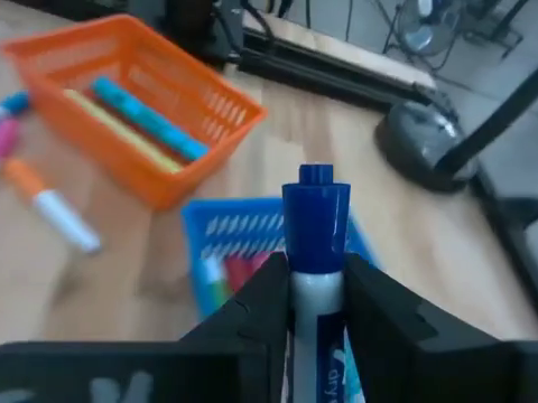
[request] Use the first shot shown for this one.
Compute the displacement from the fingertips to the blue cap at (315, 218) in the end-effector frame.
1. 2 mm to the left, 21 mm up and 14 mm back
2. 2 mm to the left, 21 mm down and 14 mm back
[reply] 1.
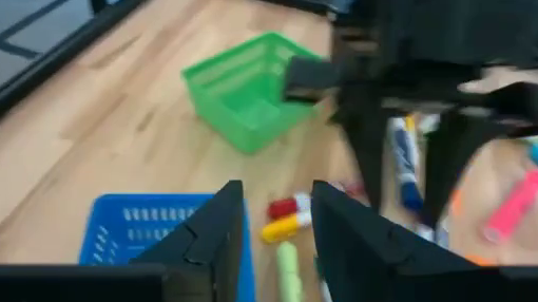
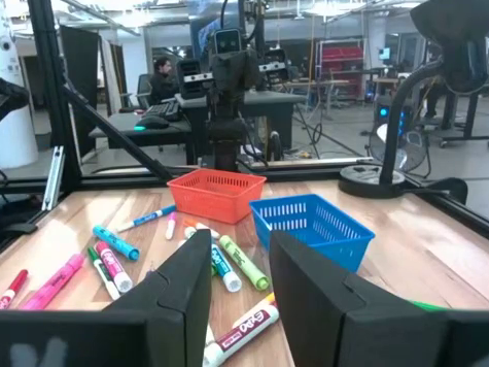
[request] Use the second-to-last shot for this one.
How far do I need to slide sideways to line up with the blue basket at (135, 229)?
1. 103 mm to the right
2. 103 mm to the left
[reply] 2.
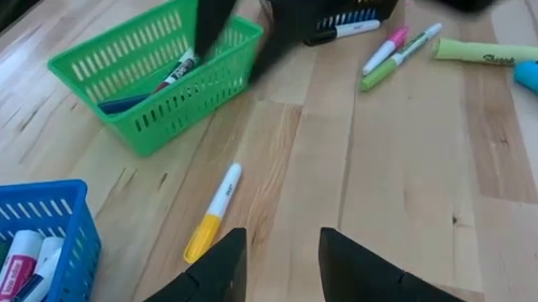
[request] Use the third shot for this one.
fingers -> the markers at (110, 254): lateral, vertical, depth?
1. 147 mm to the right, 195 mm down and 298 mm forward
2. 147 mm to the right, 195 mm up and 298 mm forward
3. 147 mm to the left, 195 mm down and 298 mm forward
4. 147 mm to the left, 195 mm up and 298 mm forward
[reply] 3.
